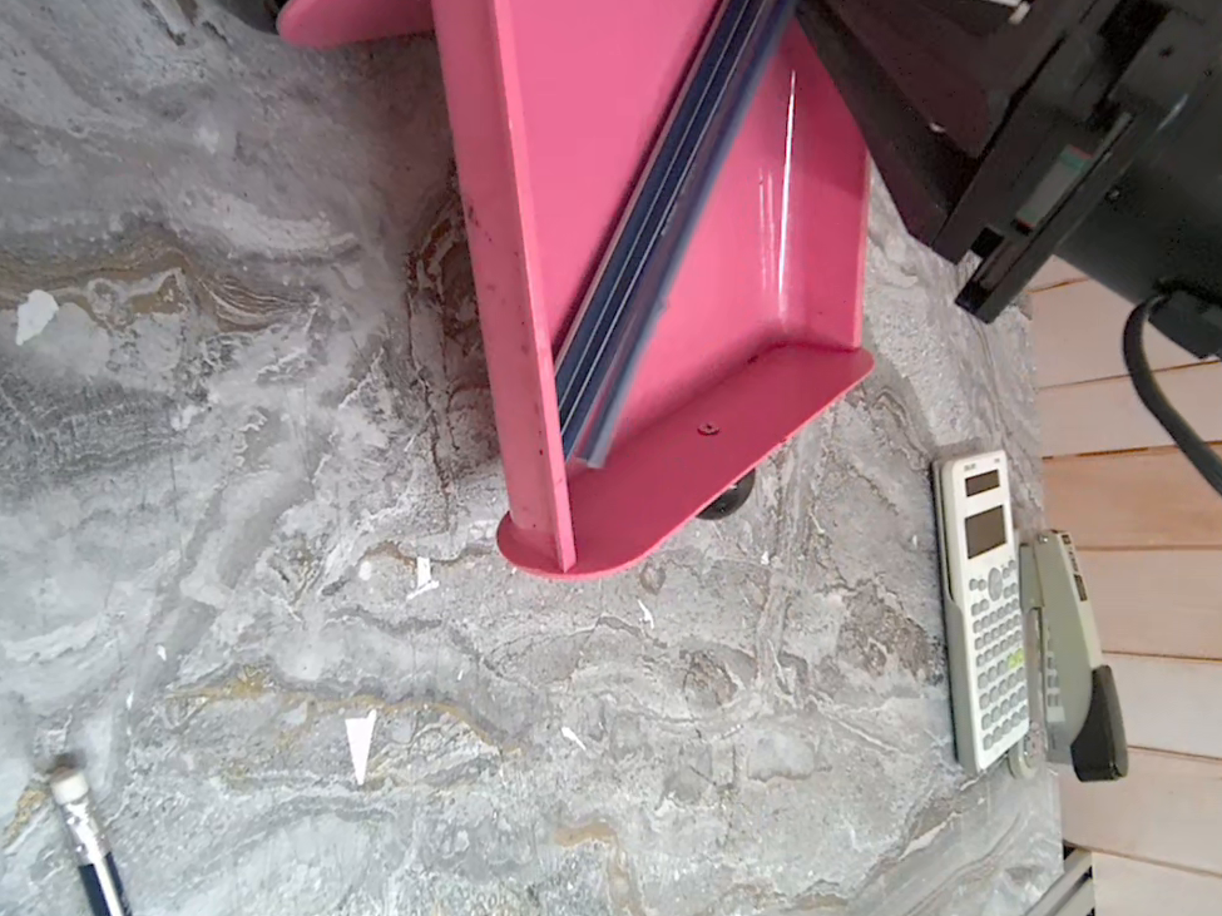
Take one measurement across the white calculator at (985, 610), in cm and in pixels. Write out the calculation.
True size ≈ 17.0 cm
Edges: (974, 454), (996, 759)
Size in the image = √((996 - 974)² + (759 - 454)²) = 306 px
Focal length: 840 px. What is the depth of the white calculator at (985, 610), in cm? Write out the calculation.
Distance from the camera = focal length × true size / size in the image = 840 × 17.0 / 306 = 46.7 cm
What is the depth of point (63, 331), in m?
0.194
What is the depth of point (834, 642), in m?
0.407
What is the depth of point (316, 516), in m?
0.233
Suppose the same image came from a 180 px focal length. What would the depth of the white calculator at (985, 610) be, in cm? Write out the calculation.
Distance from the camera = focal length × true size / size in the image = 180 × 17.0 / 306 = 10.0 cm
